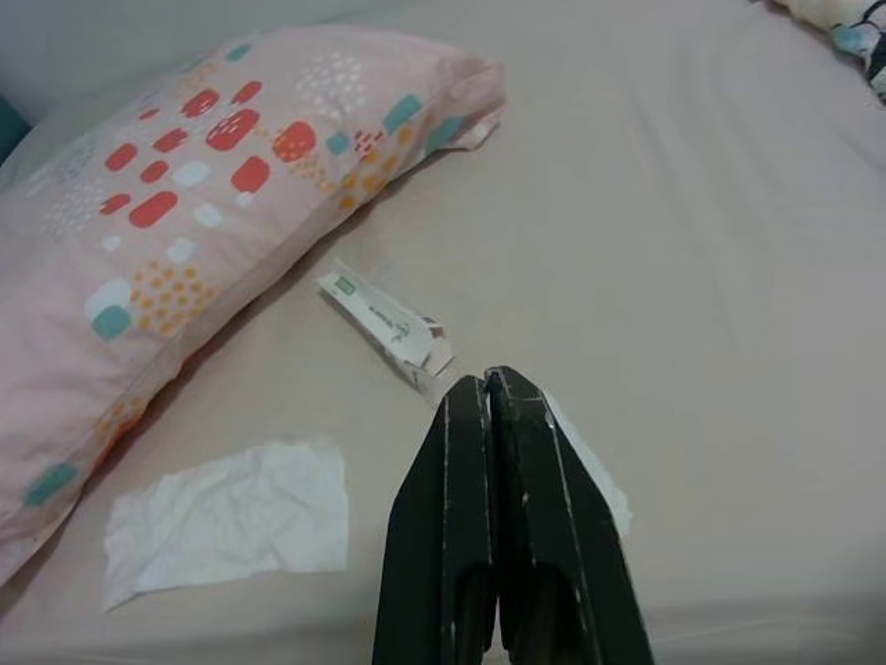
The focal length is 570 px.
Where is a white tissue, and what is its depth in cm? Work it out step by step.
Location: (227, 521)
Opposite edges: (211, 460), (232, 580)
Apparent size = √((232 − 211)² + (580 − 460)²) = 122 px
True size ≈ 9.1 cm
Depth = focal length × true size ÷ apparent size = 570 × 9.1 ÷ 122 = 42.5 cm
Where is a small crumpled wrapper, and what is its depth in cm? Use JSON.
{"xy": [386, 316], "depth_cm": 43.0}
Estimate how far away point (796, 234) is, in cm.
44.3
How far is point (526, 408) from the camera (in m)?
0.086
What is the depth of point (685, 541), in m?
0.334
